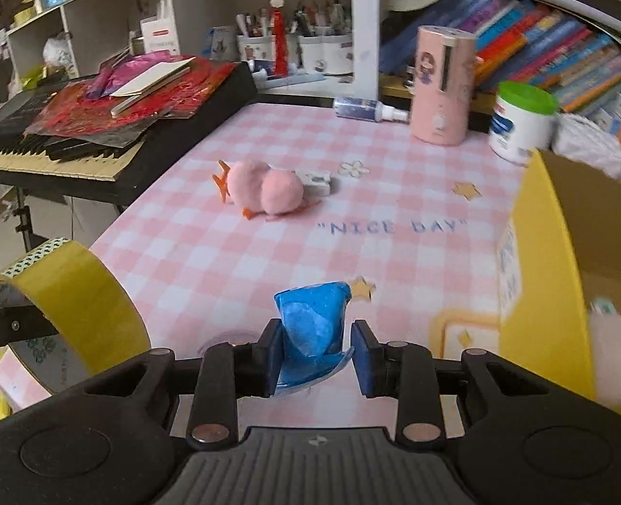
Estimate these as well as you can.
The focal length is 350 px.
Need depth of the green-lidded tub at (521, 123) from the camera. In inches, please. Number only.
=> 15.7
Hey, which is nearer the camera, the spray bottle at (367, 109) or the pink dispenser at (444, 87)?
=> pink dispenser
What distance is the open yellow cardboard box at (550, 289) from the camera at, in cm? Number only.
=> 17.5
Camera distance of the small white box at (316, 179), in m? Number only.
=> 0.403
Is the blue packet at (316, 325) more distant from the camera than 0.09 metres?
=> yes
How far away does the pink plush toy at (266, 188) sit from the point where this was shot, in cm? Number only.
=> 35.0
